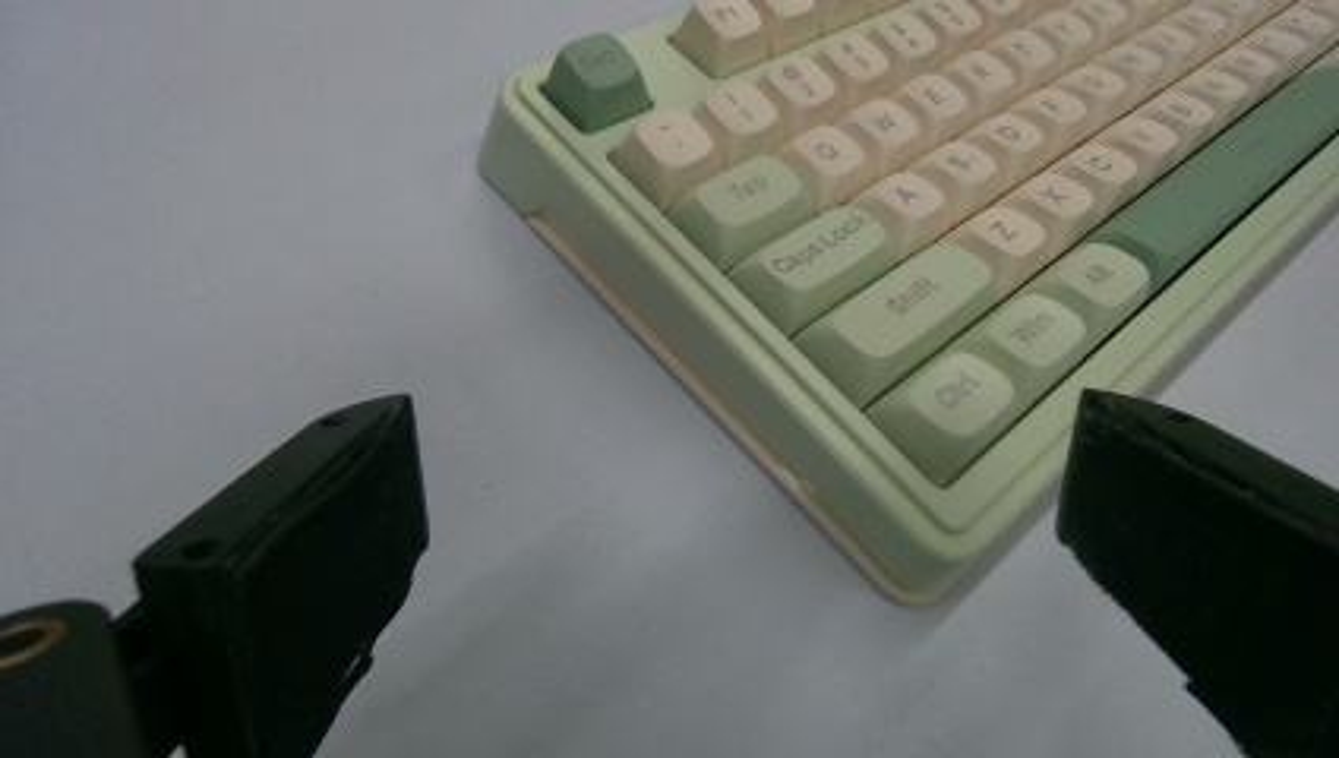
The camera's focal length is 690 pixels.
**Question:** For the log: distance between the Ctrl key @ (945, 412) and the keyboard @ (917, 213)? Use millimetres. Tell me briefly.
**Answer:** About 47 millimeters, straight-line.

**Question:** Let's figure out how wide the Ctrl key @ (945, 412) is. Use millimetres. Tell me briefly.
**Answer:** Just about 16 millimeters.

